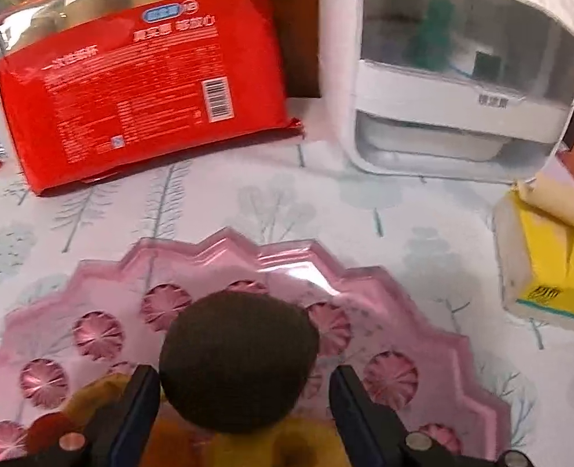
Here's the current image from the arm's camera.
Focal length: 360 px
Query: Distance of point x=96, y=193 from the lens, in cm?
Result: Around 31.8 centimetres.
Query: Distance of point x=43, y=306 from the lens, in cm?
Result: Around 15.4 centimetres.
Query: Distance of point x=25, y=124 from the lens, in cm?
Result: Around 26.2 centimetres.
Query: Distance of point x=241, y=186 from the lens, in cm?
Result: Around 31.8 centimetres.
